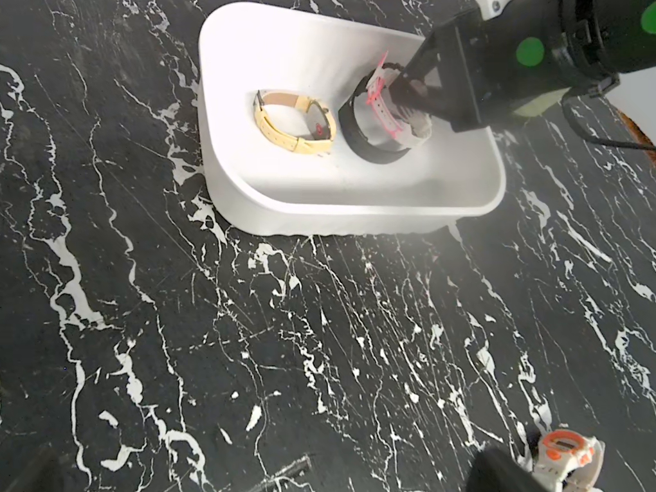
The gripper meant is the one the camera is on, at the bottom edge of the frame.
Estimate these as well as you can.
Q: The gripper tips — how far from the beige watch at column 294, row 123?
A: 302 millimeters
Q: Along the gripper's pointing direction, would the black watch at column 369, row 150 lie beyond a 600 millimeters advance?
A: no
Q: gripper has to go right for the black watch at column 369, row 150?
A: yes
